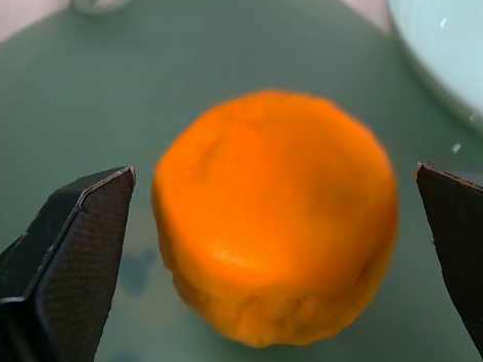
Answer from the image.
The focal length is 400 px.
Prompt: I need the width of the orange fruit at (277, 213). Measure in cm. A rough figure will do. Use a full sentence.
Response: The physical width of the orange fruit at (277, 213) comes out to 5 cm.

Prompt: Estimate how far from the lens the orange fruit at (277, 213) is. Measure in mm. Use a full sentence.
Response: The camera is separated from the orange fruit at (277, 213) by 81 mm.

